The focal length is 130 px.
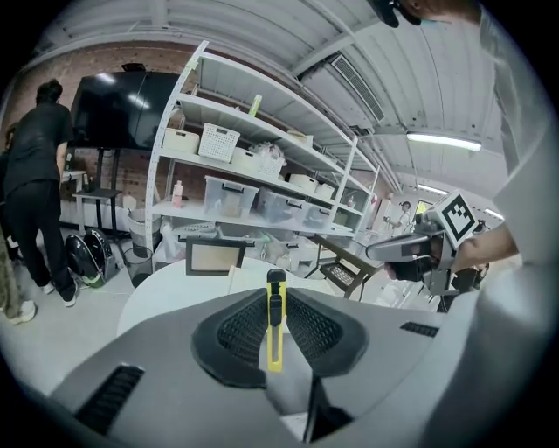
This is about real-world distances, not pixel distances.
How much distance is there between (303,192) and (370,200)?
179.6 centimetres

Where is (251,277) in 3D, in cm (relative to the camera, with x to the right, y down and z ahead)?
(-5.4, 11.5, 27.8)

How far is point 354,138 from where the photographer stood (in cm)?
145.2

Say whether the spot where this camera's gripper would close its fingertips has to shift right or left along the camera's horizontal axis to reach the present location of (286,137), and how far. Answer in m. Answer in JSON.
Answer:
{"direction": "right", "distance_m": 0.085}

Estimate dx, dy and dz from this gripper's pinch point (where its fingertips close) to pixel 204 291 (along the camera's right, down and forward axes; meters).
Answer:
(-0.186, 0.111, 0.175)

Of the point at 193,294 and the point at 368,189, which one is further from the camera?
the point at 368,189

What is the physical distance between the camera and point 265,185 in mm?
1711

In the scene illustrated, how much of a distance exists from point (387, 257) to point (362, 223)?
9.099 ft

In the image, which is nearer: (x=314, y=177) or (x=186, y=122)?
(x=186, y=122)

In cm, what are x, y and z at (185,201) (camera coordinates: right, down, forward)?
(-89.3, -23.8, 113.8)

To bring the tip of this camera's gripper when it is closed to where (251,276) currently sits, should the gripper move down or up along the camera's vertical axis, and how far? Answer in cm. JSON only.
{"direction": "down", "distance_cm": 6.1}

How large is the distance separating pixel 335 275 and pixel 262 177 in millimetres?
1201

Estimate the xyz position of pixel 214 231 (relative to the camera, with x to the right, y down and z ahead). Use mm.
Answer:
(-502, 45, 1010)

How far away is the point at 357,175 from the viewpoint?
9.056 ft

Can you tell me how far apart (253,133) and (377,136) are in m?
2.63

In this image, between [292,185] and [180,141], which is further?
[292,185]

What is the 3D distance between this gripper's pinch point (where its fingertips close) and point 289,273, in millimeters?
377

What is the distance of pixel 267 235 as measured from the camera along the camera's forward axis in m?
1.36

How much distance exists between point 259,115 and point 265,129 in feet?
2.38

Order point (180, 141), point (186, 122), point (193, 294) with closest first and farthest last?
point (193, 294)
point (180, 141)
point (186, 122)

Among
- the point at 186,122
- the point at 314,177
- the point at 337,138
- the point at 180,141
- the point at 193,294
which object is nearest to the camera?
the point at 193,294

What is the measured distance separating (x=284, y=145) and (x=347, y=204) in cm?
148.3

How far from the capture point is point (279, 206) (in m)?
1.20

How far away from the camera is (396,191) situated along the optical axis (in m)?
4.07

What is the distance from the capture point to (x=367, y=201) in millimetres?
2202

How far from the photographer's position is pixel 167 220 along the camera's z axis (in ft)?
3.00

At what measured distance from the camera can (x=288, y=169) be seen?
6.121 ft
